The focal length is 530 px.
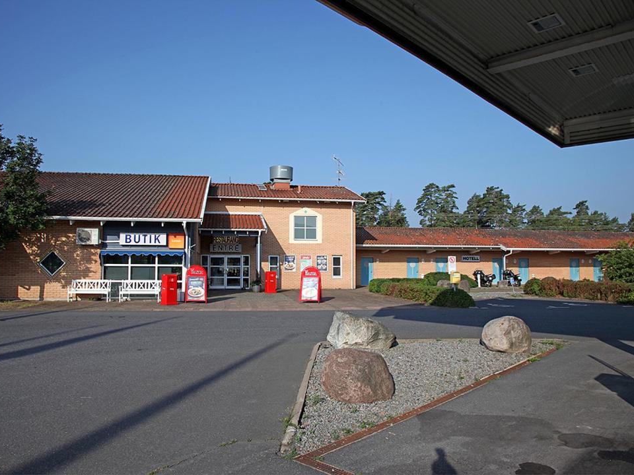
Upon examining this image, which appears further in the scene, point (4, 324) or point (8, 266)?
point (8, 266)

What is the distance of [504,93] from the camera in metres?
6.13

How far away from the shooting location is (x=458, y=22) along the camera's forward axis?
4.79 metres

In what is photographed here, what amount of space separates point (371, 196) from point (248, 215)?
146 feet

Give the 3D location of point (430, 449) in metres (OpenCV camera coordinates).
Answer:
(1.11, 2.08, 5.14)

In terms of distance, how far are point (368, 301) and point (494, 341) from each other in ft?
44.5

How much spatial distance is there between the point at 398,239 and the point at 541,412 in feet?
98.3

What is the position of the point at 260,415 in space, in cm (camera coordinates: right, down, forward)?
(-68, 215, 637)

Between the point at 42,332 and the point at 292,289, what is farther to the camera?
the point at 292,289

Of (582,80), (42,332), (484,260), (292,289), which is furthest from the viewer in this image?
(484,260)

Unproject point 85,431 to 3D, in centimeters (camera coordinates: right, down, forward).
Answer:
(-250, 209, 569)

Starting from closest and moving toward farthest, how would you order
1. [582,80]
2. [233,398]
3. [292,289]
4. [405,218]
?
1. [582,80]
2. [233,398]
3. [292,289]
4. [405,218]

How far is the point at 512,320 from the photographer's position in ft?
33.1

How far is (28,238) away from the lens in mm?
22310

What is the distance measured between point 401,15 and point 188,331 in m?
10.5

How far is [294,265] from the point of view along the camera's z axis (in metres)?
30.9

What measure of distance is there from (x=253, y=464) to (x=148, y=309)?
15294 millimetres

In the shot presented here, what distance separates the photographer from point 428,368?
8.68 meters

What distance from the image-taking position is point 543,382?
7679 millimetres

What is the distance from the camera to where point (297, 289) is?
30.2 meters

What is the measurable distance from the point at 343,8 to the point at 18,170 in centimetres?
1988

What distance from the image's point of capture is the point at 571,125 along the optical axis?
7.19 meters

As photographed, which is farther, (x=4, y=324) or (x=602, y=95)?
(x=4, y=324)
